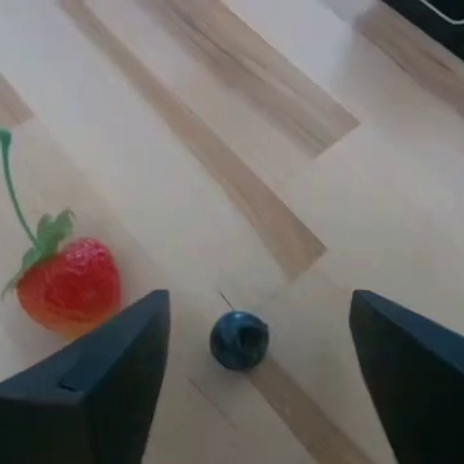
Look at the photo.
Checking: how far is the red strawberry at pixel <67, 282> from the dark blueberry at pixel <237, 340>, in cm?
Roughly 5 cm
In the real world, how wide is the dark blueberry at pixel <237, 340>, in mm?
Roughly 15 mm
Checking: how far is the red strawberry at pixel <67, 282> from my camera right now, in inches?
Roughly 4 in
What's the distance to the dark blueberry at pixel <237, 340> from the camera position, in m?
Roughly 0.11 m
